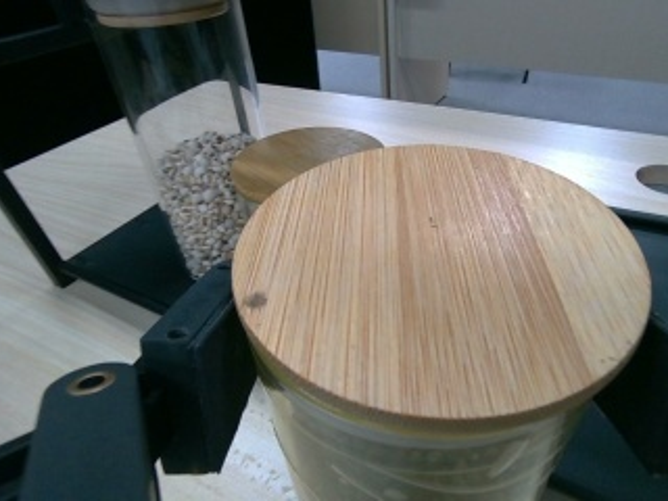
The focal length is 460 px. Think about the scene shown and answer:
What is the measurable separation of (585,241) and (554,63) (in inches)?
71.31

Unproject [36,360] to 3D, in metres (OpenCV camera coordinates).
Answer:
(-0.169, 0.063, 0.274)

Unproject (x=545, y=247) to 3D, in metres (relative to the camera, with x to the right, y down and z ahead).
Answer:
(0.039, -0.001, 0.080)

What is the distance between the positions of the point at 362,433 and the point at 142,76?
0.204m

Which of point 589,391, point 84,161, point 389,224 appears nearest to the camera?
point 589,391

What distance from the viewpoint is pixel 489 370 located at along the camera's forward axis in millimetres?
61

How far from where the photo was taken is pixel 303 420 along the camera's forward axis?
71 millimetres

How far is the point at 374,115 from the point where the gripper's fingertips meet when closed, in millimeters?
461

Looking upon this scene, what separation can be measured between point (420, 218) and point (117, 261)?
0.959 ft

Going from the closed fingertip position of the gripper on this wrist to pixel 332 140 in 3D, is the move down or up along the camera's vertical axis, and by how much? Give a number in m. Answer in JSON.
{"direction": "up", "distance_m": 0.064}

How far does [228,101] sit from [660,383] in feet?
0.705

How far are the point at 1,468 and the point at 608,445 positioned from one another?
214mm

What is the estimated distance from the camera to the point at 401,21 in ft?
5.895

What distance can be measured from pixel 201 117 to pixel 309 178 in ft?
0.476

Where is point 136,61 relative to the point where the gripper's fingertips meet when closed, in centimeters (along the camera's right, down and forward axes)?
(-10.7, -9.1, 9.9)

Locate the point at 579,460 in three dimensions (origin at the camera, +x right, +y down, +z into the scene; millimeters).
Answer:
(105, 90, 185)

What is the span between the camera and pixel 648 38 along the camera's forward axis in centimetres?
139.0

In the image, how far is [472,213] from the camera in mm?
89

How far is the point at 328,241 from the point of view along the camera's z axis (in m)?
0.085

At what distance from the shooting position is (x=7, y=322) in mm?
303

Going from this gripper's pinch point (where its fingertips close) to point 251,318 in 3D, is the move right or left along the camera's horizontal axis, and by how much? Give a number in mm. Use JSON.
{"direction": "left", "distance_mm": 32}

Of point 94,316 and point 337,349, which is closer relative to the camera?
point 337,349

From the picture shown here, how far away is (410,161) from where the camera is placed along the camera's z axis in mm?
115

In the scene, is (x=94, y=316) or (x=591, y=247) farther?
(x=94, y=316)

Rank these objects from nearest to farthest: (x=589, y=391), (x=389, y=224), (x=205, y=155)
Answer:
(x=589, y=391) → (x=389, y=224) → (x=205, y=155)

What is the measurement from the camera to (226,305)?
83 millimetres
